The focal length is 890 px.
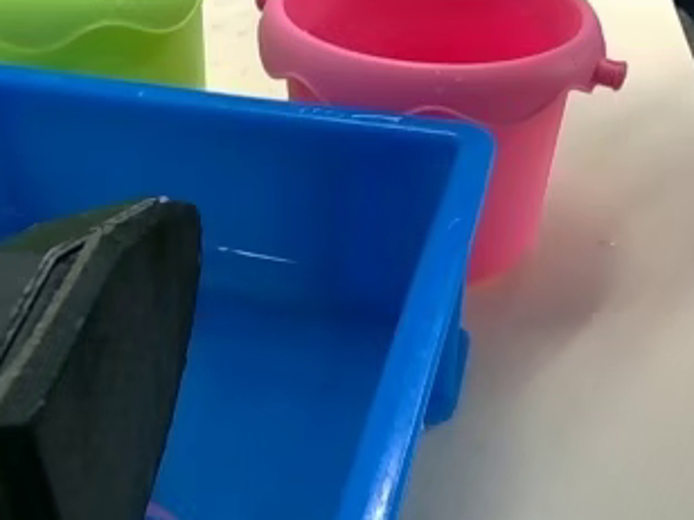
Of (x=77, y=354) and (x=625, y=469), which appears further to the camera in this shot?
(x=625, y=469)

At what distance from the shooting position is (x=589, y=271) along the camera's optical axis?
323 mm

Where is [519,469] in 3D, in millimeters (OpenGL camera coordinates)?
(48, -59, -245)

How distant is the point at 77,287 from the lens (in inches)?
2.74

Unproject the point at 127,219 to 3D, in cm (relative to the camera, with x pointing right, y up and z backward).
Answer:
(-1.9, 0.4, -8.1)

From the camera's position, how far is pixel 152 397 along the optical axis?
83 millimetres

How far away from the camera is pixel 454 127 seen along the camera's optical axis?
247 millimetres

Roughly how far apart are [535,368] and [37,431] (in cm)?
23.6

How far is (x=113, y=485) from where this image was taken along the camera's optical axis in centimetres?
7.3

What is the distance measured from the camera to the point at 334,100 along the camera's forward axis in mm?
264

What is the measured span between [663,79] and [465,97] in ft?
0.773

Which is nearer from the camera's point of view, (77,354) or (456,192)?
(77,354)

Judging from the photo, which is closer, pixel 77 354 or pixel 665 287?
pixel 77 354

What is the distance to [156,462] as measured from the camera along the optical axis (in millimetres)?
87

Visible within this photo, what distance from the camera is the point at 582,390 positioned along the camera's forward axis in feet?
0.891

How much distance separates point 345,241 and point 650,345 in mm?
110

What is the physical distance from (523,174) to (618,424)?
0.281 ft
